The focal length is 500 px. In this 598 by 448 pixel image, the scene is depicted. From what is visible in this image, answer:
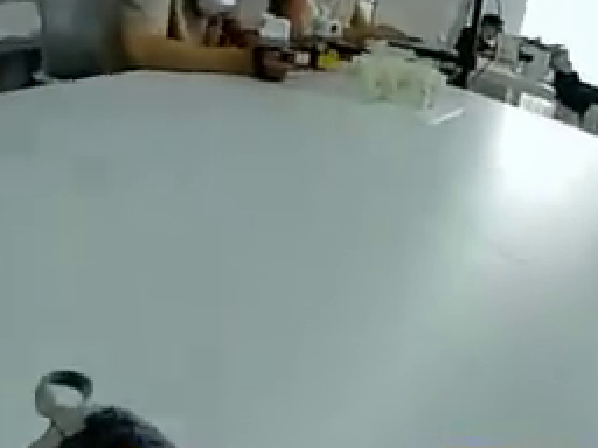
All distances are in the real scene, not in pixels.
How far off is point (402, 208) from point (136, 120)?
0.422 metres

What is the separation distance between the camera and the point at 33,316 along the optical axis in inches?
11.77

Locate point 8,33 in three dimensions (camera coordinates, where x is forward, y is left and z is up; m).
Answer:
(1.732, 1.246, 0.813)

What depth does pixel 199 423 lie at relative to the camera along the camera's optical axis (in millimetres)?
250

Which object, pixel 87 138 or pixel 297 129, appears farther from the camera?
pixel 297 129

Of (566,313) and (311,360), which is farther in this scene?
(566,313)

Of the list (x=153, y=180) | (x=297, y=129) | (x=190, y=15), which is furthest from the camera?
(x=190, y=15)

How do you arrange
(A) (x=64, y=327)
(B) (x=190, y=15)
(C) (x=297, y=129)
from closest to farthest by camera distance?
(A) (x=64, y=327), (C) (x=297, y=129), (B) (x=190, y=15)

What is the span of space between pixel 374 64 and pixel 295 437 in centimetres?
101.0

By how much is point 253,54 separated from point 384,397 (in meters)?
0.984

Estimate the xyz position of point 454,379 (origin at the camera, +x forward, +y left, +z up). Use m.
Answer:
(0.311, -0.104, -0.105)

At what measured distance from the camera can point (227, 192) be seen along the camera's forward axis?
524 millimetres

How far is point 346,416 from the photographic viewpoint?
27.1 centimetres

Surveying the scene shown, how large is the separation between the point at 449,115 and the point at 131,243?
0.901m

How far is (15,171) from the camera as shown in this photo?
496 millimetres

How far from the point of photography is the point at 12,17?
1715 mm

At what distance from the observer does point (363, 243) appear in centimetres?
46.5

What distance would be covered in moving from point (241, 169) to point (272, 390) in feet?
1.154

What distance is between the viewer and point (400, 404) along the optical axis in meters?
0.285

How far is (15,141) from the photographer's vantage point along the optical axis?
1.895 ft

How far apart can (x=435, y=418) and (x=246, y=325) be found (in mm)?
141

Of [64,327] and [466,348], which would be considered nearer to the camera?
[64,327]

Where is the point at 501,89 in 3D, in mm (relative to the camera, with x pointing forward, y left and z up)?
(2845, -1262, 853)
